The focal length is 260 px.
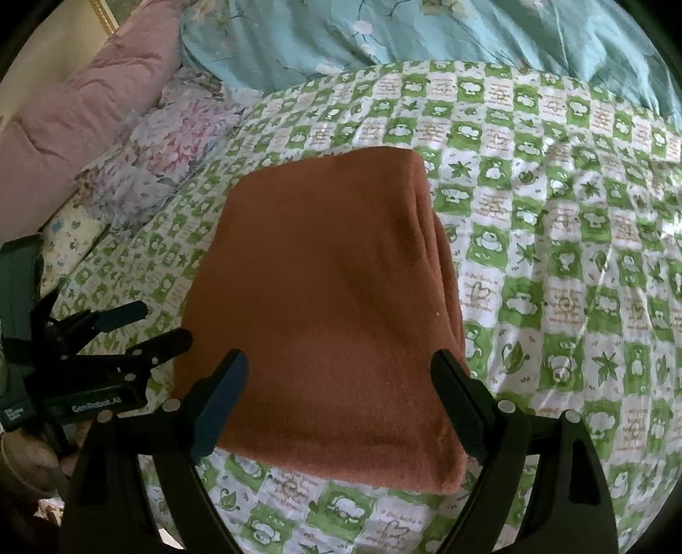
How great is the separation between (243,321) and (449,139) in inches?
11.12

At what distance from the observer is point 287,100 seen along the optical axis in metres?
0.402

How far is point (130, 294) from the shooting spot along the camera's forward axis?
320 mm

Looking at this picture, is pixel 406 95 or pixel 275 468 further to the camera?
pixel 406 95

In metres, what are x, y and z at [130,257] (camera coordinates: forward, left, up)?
(0.387, 0.400, 0.048)

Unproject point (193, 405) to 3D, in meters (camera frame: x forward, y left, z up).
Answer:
(0.070, 0.048, -0.040)

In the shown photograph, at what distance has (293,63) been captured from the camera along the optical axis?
35.7 centimetres

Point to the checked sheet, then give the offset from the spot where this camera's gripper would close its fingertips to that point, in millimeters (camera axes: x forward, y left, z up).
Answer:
(554,264), offset (40, -184, 51)

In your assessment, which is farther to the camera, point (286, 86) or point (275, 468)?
point (286, 86)

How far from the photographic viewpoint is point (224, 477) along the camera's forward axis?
157 millimetres

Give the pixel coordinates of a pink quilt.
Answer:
[85,119]

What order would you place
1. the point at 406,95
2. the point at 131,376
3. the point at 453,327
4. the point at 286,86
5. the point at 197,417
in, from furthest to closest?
the point at 286,86 → the point at 406,95 → the point at 453,327 → the point at 131,376 → the point at 197,417

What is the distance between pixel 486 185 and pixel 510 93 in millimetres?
165

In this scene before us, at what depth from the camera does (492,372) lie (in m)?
0.154

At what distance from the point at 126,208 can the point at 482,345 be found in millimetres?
638

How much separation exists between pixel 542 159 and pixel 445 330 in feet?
0.799

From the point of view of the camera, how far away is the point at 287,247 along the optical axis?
207 millimetres

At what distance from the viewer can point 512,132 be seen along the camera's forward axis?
0.222 m

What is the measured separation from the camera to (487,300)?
0.596 ft
